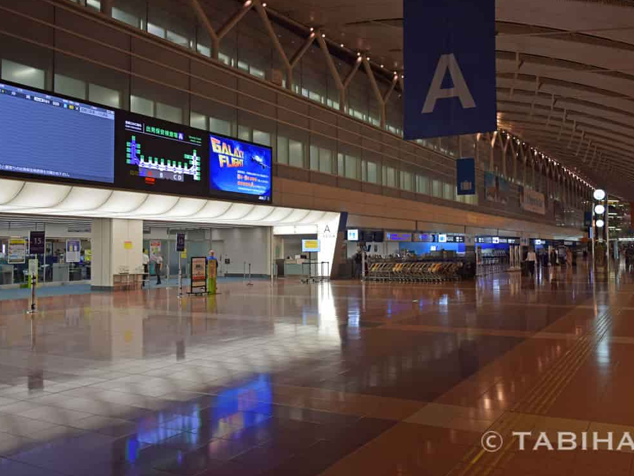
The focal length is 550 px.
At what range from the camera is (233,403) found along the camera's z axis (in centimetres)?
602

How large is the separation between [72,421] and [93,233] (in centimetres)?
1856

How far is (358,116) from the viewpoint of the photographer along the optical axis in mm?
33617

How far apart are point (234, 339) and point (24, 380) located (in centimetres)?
380

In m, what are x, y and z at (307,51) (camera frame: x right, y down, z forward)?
(-0.50, -9.88, 29.30)

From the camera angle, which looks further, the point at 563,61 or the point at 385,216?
the point at 385,216

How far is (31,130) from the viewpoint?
15644 mm

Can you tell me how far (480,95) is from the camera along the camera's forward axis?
8.57m

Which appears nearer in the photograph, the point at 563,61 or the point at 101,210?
the point at 101,210

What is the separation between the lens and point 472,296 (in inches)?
740

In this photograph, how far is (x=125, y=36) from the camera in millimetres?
19402

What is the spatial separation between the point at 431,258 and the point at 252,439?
28.4 meters

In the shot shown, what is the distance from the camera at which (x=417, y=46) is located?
9092 millimetres

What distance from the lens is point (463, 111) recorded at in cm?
864

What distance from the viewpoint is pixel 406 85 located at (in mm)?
9298

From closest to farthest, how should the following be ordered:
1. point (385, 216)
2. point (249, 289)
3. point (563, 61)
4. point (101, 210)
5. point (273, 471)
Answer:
point (273, 471) < point (101, 210) < point (249, 289) < point (563, 61) < point (385, 216)

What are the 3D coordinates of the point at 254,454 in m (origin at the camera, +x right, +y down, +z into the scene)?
(-0.50, 1.73, 4.47)

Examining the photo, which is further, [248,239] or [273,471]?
[248,239]

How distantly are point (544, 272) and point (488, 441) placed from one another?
32578 mm

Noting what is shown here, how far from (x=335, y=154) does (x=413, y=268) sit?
7.76m

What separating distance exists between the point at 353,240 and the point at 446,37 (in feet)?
80.7

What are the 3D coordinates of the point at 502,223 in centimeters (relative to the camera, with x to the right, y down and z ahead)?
(1912, -148, 5629)

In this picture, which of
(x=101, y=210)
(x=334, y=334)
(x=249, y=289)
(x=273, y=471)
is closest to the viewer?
(x=273, y=471)
